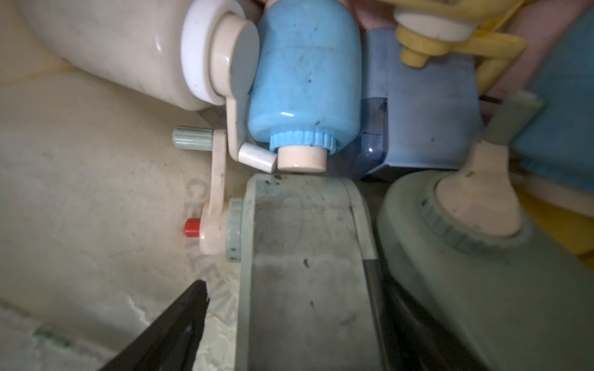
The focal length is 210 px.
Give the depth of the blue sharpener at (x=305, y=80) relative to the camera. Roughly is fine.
9 centimeters
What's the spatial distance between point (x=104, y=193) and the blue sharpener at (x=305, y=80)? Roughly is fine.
10 centimeters
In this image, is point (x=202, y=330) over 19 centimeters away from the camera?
No
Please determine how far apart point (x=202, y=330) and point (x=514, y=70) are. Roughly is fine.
19 centimeters
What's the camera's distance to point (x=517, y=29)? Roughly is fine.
10 centimeters
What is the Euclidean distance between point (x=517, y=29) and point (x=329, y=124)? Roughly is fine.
11 centimeters
